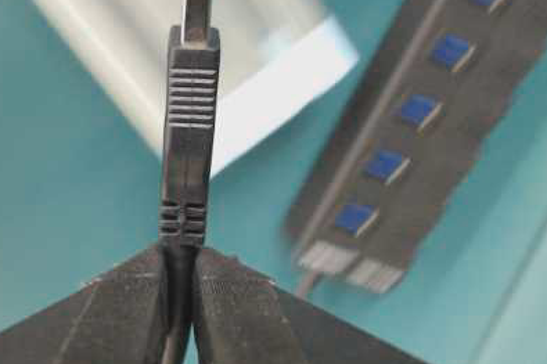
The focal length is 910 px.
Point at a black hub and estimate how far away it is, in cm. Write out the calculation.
Position in the image: (436, 89)
Edge pixels: (380, 43), (501, 118)
Size in pixels = √((501 - 380)² + (118 - 43)²) = 142 px
Real size ≈ 4.6 cm
Distance from the camera = focal length · real size / size in pixels = 910 · 4.6 / 142 = 29.5 cm
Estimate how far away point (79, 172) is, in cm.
30.0
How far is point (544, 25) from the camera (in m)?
0.283
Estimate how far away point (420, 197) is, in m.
0.304
